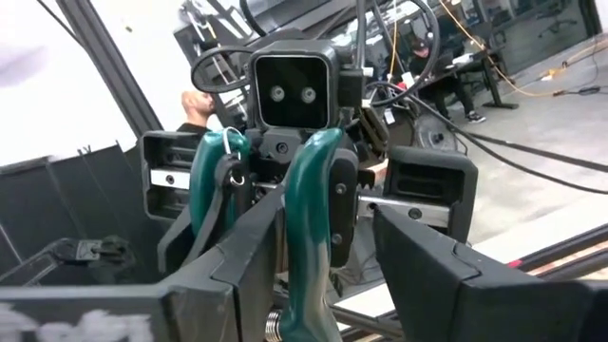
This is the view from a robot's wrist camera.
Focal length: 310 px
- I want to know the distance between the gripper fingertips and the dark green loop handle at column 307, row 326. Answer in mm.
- About 36 mm.
